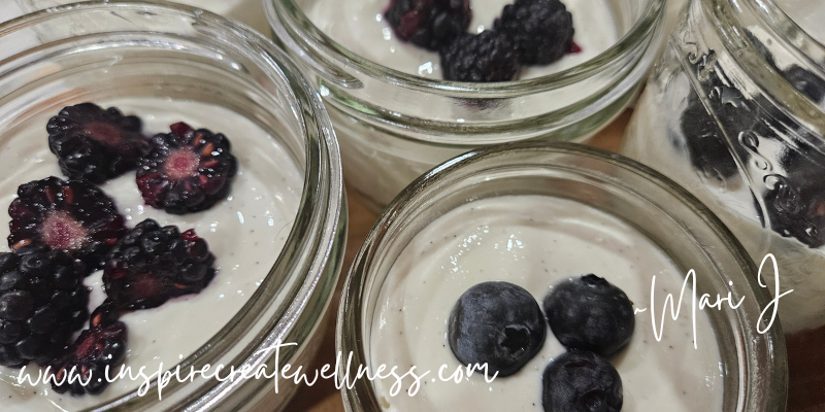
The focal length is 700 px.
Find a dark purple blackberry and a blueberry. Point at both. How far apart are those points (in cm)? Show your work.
Dark purple blackberry: pixel (65, 218), depth ≈ 12.0 cm
Blueberry: pixel (496, 328), depth ≈ 10.2 cm
Gap across the image ≈ 7.3 cm
Depth gap = 12.0 - 10.2 = 1.8 cm
Distance = √(gap across the image² + depth gap²) = √(7.3² + 1.8²) = 7.5 cm
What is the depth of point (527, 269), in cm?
11.5
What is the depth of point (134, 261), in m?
0.112
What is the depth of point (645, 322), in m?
0.112
